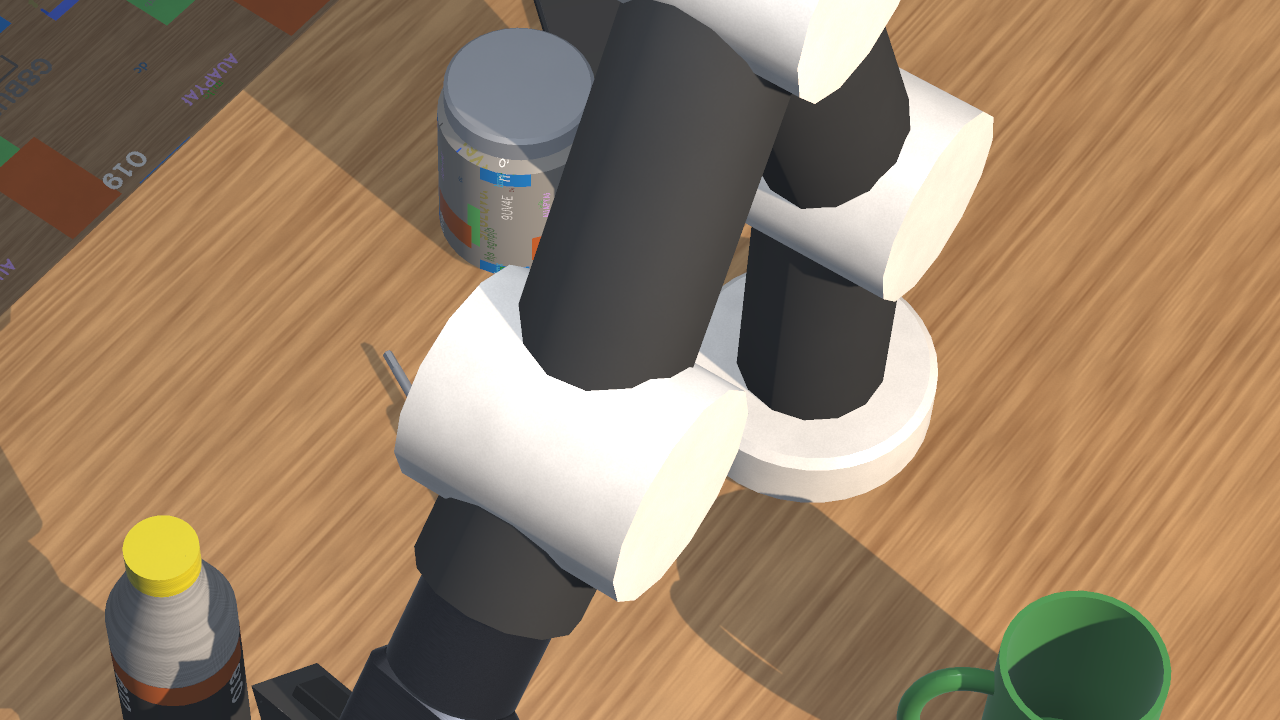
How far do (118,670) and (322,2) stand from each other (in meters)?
1.36

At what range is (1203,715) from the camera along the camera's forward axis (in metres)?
1.45

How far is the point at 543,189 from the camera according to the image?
1.51m

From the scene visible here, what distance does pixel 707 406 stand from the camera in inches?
46.11

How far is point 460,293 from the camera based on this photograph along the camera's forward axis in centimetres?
156.6

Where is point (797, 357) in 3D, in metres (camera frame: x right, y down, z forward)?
(0.070, -0.001, 1.453)

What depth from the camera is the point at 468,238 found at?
5.096ft

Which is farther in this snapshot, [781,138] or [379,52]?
[379,52]

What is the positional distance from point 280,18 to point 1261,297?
4.013 feet

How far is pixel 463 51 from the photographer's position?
59.68 inches

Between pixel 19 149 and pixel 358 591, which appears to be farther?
pixel 19 149

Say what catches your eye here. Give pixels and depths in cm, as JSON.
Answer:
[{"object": "bottle", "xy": [174, 630], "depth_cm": 130.6}]

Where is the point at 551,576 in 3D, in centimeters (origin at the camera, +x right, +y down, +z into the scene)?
(-3.2, 7.9, 120.3)

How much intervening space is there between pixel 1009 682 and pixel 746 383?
8.98 inches

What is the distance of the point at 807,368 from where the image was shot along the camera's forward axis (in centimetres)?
145.7

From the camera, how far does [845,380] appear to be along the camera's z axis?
1467 millimetres

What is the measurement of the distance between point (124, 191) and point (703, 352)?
110.6cm

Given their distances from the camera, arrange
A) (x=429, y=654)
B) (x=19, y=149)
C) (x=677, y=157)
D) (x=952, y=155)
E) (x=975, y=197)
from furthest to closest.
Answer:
(x=19, y=149)
(x=975, y=197)
(x=952, y=155)
(x=429, y=654)
(x=677, y=157)
